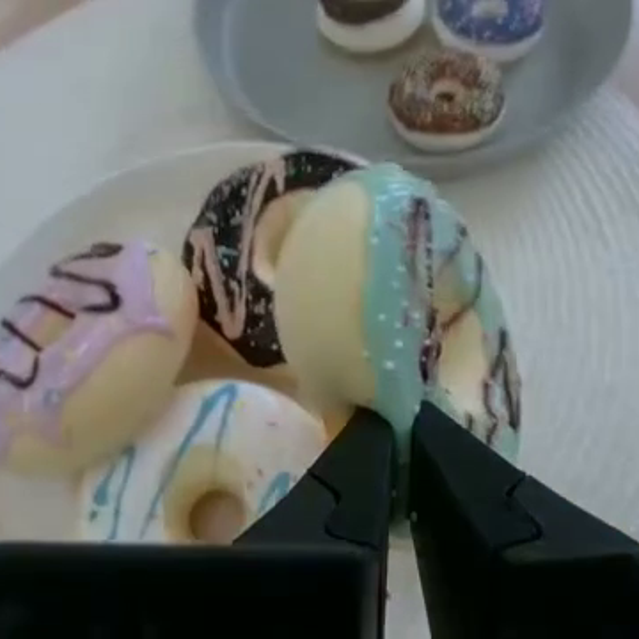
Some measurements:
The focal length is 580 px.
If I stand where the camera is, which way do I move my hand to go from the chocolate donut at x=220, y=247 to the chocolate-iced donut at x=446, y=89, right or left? Right
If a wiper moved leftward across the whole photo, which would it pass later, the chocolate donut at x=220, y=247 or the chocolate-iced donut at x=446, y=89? The chocolate donut
